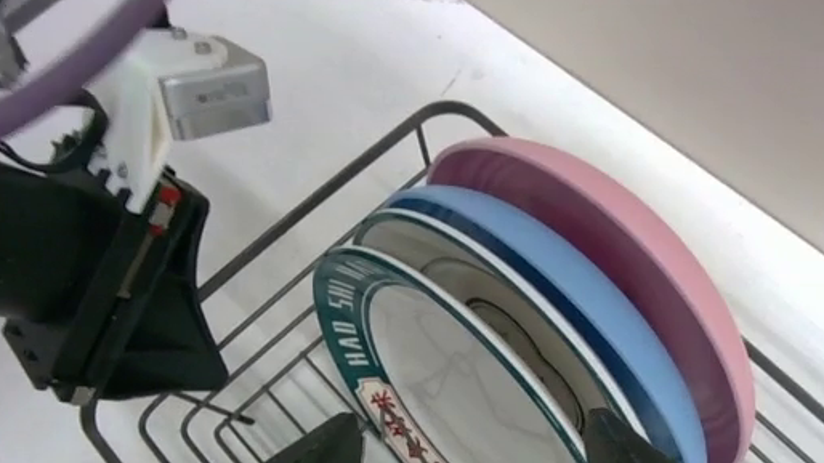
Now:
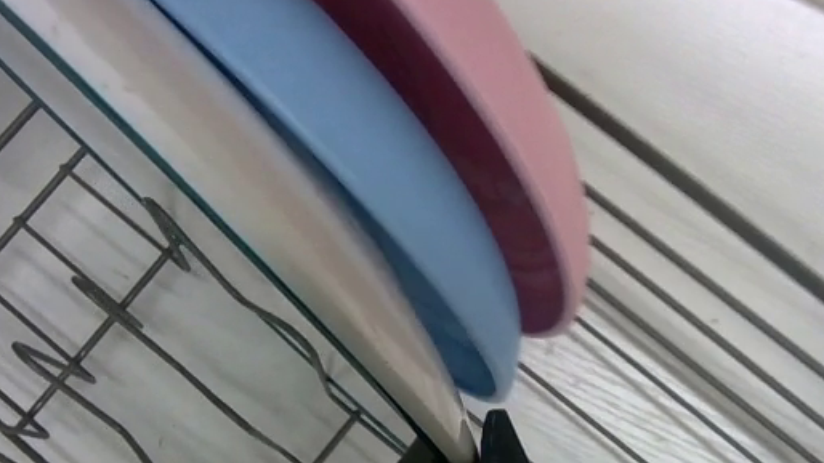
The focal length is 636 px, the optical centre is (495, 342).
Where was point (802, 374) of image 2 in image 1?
out of view
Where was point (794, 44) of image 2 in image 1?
out of view
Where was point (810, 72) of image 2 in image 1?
out of view
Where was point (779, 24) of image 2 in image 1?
out of view
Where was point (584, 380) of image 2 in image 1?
out of view
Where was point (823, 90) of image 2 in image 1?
out of view
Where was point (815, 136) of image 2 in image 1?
out of view
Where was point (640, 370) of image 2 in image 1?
out of view
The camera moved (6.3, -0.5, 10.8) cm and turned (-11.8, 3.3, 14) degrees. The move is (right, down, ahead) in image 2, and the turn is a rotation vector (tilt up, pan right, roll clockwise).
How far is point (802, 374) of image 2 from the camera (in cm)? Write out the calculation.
In image 1: out of view, so can't triangulate
Depth by eye ≈ 29.1 cm
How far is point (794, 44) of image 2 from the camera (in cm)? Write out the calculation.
In image 1: out of view, so can't triangulate
Depth by eye ≈ 30.3 cm
